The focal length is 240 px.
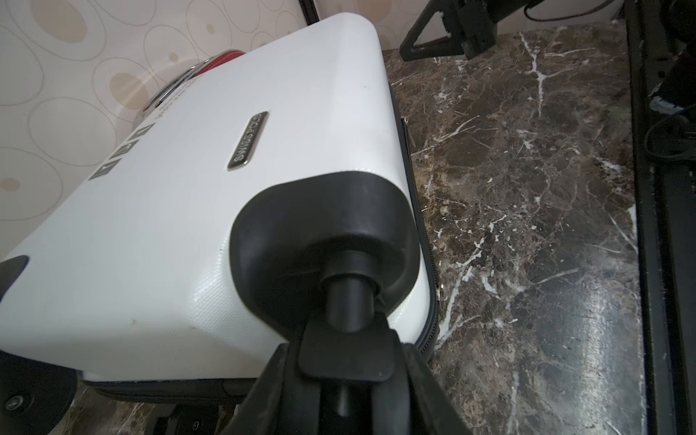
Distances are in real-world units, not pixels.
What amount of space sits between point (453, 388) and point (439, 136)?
1.147ft

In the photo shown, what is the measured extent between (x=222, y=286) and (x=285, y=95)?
5.50 inches

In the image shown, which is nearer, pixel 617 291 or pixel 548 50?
pixel 617 291

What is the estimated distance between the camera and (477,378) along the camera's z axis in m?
0.233

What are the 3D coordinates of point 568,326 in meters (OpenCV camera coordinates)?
(0.214, 0.098, 0.233)

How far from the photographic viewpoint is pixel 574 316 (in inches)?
9.27

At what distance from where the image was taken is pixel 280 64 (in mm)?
234

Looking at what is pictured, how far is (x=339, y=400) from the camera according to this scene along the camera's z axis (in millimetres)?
67

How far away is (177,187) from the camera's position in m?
0.159

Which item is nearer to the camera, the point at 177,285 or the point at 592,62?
the point at 177,285

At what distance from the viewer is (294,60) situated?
0.226 metres

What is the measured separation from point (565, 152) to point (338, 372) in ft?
1.384

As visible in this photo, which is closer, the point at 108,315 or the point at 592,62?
the point at 108,315

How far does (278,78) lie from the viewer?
0.700 feet

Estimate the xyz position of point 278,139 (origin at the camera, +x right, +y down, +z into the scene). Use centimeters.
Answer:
(-4.1, -4.4, 14.8)

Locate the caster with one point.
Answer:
(346, 301)

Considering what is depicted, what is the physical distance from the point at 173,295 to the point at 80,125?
1.721 feet

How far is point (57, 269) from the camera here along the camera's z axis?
0.503 ft
